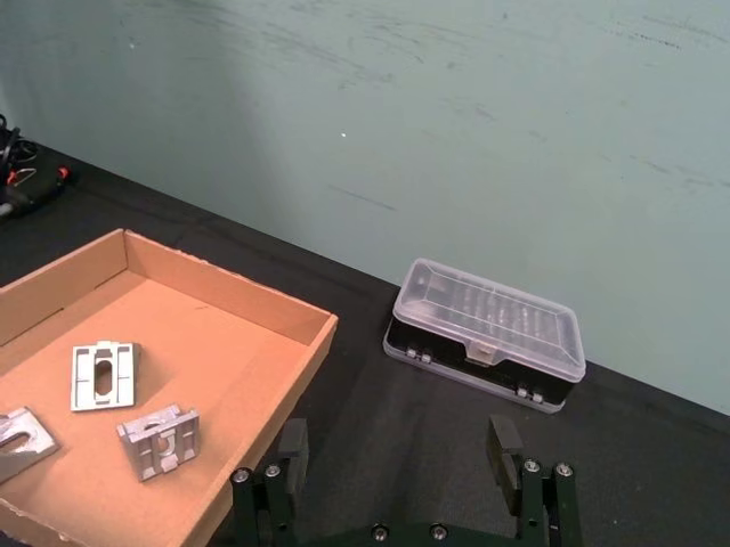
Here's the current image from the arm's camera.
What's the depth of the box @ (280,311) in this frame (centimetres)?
36.1 cm
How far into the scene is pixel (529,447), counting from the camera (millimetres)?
331 mm
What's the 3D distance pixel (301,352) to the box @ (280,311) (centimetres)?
3.7 cm
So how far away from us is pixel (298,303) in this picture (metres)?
0.352 m
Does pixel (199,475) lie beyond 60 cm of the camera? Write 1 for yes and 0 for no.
0
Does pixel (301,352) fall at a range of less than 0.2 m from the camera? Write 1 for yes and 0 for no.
0
